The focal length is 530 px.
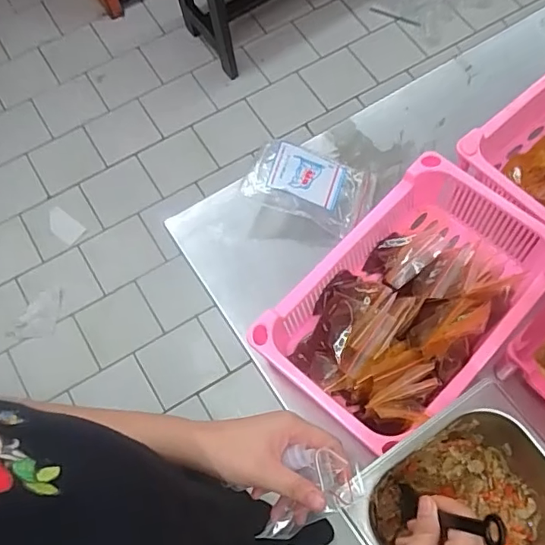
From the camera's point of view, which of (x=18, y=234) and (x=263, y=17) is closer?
(x=18, y=234)

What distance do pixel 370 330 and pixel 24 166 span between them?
5.506ft

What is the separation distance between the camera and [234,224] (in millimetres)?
663

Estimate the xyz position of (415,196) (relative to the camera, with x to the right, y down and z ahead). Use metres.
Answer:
(0.171, -0.086, 0.629)

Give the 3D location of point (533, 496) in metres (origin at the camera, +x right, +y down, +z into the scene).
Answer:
(0.244, 0.207, 0.446)

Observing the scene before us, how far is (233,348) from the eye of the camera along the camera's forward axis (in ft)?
5.012

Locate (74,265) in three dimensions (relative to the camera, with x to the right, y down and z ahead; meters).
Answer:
(-0.598, -0.009, 1.687)

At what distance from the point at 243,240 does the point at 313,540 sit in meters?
0.904

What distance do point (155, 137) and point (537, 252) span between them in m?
1.528

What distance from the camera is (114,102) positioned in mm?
1958

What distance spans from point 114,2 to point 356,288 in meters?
1.875

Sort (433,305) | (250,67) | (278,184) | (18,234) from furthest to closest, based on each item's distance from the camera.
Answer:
1. (250,67)
2. (18,234)
3. (278,184)
4. (433,305)

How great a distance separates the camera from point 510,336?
50.2 centimetres

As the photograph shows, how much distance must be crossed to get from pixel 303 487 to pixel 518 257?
1.258 ft

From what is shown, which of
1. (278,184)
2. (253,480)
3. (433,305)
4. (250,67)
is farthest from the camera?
(250,67)

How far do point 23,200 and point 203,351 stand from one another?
787 millimetres

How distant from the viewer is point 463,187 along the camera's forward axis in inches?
23.73

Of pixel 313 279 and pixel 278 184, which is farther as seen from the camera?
pixel 278 184

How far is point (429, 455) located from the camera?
0.474m

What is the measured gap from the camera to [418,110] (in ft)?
2.318

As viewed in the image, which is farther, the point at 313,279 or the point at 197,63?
the point at 197,63

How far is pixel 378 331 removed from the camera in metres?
0.504

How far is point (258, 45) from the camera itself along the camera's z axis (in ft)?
6.518
